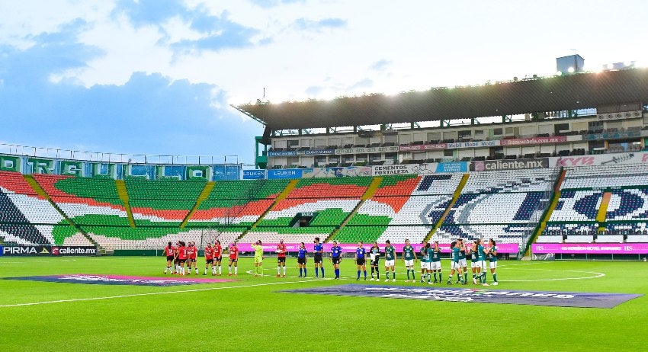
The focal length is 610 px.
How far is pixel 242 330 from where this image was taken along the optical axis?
46.2 ft

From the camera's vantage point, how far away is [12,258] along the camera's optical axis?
59406 mm

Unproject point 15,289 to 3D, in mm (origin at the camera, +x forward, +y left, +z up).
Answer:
(25453, 12863, -4722)

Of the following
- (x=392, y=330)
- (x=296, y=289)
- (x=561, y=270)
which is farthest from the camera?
(x=561, y=270)

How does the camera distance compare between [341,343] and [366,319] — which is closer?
[341,343]

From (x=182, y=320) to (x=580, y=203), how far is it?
181ft

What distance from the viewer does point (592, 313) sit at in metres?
16.6

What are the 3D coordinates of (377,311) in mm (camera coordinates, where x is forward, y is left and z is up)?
(17547, -1546, -3891)

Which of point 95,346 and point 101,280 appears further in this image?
point 101,280

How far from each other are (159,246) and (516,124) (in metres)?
45.6

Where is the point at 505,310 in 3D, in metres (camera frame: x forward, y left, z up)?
(17.47, -5.18, -3.85)

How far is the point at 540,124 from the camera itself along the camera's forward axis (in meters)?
73.7

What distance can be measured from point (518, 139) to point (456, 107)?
8464 millimetres

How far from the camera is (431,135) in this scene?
7900cm

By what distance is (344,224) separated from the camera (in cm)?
7112

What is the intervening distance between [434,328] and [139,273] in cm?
2638

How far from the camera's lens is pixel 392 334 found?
43.5 ft

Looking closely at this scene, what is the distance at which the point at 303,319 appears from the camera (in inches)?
623

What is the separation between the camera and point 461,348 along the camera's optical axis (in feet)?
38.3

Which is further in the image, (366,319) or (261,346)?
(366,319)

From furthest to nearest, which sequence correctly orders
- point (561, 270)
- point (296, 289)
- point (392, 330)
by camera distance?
point (561, 270)
point (296, 289)
point (392, 330)

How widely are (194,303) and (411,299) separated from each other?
731 centimetres

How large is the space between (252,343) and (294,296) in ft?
32.5
